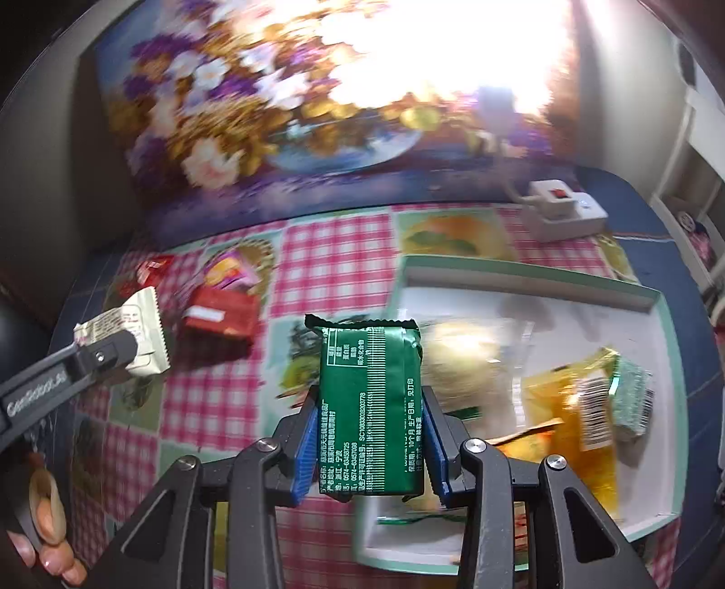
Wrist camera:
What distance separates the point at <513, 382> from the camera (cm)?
Roughly 19 centimeters.

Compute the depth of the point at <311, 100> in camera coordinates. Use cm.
21 centimeters, roughly.

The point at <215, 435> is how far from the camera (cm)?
It's 20 centimeters away.

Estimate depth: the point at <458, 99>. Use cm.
That's 21 centimeters.

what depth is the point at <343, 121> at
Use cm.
Close to 23 centimeters.

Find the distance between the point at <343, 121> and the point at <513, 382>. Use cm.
Around 29 centimeters, point to point.

